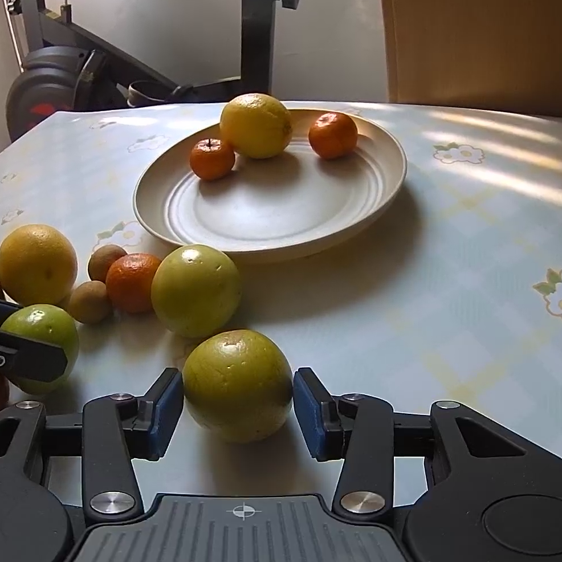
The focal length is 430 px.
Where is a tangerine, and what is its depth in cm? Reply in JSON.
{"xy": [130, 277], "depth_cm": 23.5}
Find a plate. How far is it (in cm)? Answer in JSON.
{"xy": [291, 205], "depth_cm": 29.2}
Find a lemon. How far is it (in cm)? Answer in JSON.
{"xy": [256, 125], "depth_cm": 31.2}
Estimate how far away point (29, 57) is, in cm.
88.8
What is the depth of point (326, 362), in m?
0.20
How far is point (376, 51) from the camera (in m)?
0.91
